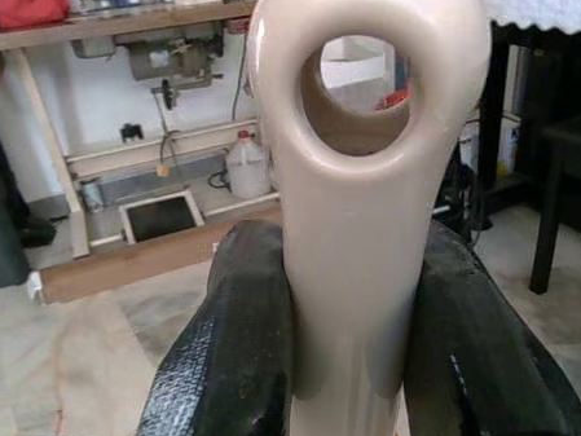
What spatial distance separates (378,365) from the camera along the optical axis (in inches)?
3.20

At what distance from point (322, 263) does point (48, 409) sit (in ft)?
3.96

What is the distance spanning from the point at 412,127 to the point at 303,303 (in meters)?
0.03

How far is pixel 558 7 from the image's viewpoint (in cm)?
108.1

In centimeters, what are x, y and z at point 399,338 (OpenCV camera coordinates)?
(1.7, 1.8, 8.0)

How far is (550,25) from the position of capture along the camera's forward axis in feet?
3.61

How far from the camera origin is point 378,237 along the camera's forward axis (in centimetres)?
6.7

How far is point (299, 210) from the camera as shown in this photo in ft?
0.23

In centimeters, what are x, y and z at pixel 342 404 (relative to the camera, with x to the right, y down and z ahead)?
(0.8, 3.0, 8.5)

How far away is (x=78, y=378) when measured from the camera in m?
1.17

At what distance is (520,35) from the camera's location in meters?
1.18

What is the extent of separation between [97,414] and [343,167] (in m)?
1.16

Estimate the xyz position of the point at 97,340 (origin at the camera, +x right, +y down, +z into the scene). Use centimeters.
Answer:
(-46.0, 29.4, 126.9)

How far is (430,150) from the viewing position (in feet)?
0.21

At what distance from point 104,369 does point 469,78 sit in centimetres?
125.5

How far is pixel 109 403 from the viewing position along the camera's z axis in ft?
3.59

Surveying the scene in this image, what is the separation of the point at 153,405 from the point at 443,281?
44mm
